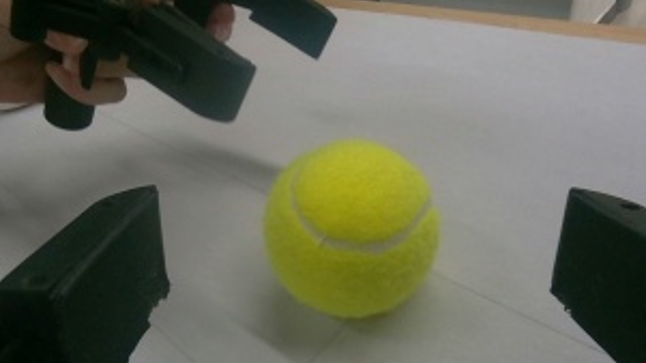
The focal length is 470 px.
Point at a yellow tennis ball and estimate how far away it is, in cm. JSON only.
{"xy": [350, 213], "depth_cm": 15.1}
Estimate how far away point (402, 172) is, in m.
0.163
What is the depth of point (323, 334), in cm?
18.2
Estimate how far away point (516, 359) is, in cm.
16.4
